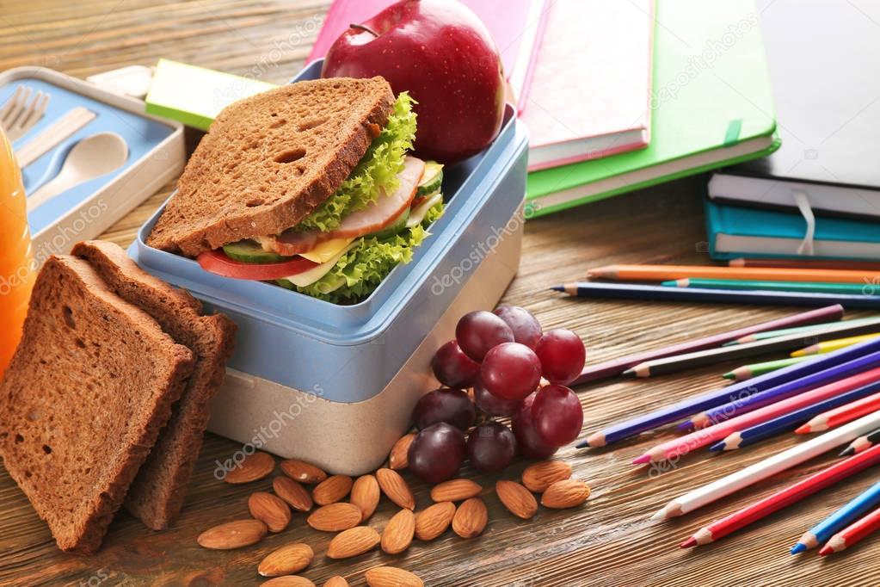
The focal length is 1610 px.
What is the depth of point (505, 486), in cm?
65.0
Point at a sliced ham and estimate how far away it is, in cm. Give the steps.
Position in the image: (356, 219)
Edges: (267, 250), (423, 172)
Span in the image = sqrt((423 - 267)^2 + (250 - 172)^2) = 174 px
True span: about 6.8 cm
Depth = focal length * true span / span in the image = 1610 * 6.8 / 174 = 62.9 cm
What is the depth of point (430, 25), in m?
0.68
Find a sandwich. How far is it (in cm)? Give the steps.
Position in the image: (305, 191)
Edges: (150, 233), (437, 164)
Span in the image = sqrt((437 - 150)^2 + (233 - 164)^2) = 295 px
True span: about 11.6 cm
Depth = focal length * true span / span in the image = 1610 * 11.6 / 295 = 63.3 cm
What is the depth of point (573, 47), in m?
0.87
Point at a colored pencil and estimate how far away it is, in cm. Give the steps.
Position in the image: (710, 342)
Edges: (575, 382), (841, 308)
Span in the image = sqrt((841 - 575)^2 + (382 - 308)^2) = 276 px
True span: about 12.4 cm
Depth = focal length * true span / span in the image = 1610 * 12.4 / 276 = 72.3 cm
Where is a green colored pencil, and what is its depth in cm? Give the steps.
Position in the image: (775, 286)
Edges: (662, 282), (879, 291)
Span in the image = sqrt((879 - 662)^2 + (291 - 282)^2) = 217 px
True span: about 10.1 cm
Depth = focal length * true span / span in the image = 1610 * 10.1 / 217 = 74.9 cm
